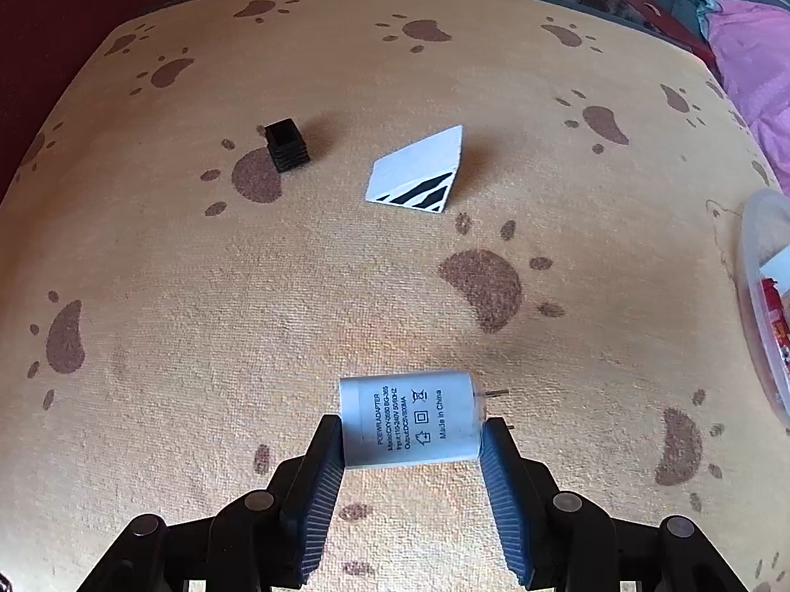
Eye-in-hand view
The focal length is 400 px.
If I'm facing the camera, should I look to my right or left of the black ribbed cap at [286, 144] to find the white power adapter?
left

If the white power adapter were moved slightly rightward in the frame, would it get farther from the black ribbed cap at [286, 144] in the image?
yes

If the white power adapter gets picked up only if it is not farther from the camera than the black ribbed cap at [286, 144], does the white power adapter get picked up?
yes

